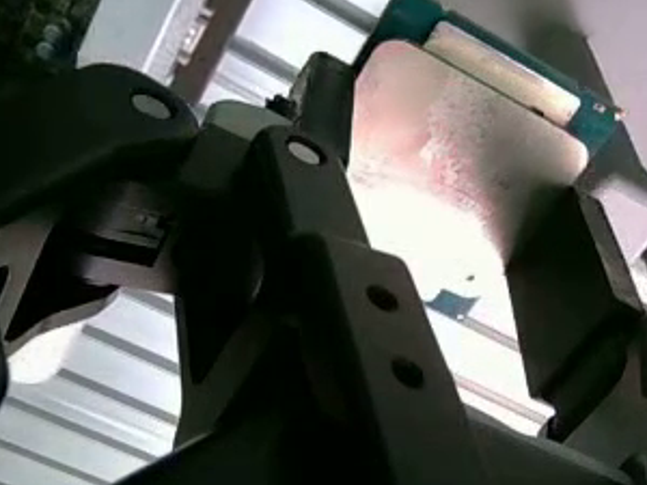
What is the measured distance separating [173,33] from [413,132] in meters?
0.116

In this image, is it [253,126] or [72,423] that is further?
[72,423]

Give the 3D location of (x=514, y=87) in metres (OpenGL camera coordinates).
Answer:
(0.032, 0.026, -0.141)

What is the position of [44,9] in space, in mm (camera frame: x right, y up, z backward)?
(-118, 99, -369)

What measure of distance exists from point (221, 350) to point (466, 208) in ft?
0.204

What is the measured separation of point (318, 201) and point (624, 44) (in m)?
0.308

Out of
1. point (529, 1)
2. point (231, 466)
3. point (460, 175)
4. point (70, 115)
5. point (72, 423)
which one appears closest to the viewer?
point (231, 466)

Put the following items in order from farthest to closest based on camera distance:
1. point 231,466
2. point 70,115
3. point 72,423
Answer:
point 72,423 > point 70,115 > point 231,466

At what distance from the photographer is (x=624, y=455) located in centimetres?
10.2

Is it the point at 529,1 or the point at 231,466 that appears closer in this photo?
the point at 231,466

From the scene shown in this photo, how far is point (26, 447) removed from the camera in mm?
558

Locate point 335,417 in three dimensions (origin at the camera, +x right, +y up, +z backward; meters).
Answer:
(0.001, -0.016, -0.080)

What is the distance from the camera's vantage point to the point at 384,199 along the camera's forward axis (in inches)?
5.98

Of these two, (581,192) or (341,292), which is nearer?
(341,292)

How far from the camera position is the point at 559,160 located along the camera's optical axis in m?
0.147

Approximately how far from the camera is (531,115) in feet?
0.467

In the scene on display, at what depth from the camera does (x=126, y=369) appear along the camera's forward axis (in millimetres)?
511

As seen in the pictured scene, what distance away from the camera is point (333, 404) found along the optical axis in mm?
80

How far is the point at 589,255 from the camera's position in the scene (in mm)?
137

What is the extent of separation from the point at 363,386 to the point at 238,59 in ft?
1.102

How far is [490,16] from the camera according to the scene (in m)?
0.368

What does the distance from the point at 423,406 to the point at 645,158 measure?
35.6 centimetres
